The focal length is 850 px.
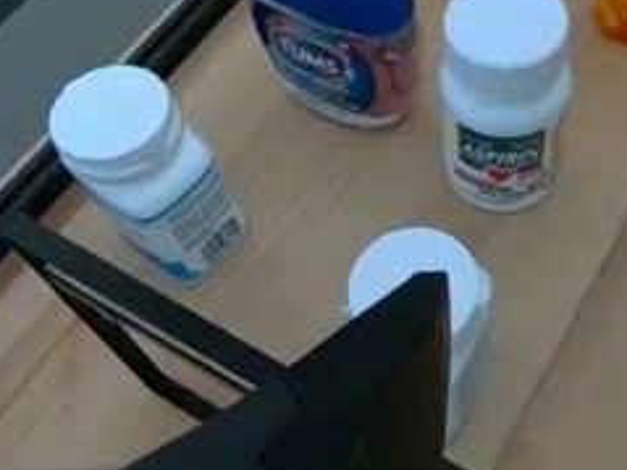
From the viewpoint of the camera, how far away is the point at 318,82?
0.362 m

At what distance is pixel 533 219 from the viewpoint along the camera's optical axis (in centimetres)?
34.6

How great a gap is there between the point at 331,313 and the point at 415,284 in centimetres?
24.1

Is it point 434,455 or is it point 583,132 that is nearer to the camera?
point 434,455

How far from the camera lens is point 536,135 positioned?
299 mm

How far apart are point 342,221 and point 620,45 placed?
0.513ft

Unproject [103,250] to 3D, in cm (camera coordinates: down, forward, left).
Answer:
(0.6, 38.2, 8.3)

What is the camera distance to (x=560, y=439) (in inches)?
17.51

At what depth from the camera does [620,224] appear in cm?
33.7

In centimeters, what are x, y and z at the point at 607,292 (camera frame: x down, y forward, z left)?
(3.5, 47.8, -17.1)

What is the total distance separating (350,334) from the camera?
0.291 feet

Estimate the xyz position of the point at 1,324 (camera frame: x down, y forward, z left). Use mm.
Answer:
(48, 534, 168)

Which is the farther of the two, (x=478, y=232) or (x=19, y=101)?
(x=19, y=101)

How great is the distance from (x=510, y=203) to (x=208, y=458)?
0.290 m

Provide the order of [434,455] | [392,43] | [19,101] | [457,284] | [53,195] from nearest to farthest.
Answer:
[434,455] → [457,284] → [392,43] → [53,195] → [19,101]

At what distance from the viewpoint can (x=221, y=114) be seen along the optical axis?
395mm

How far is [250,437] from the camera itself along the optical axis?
0.226ft

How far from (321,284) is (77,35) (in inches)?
61.28

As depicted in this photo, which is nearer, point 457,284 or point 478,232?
point 457,284

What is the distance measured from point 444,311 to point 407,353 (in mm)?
18

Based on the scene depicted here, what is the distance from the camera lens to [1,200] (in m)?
0.549

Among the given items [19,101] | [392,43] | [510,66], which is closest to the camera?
[510,66]
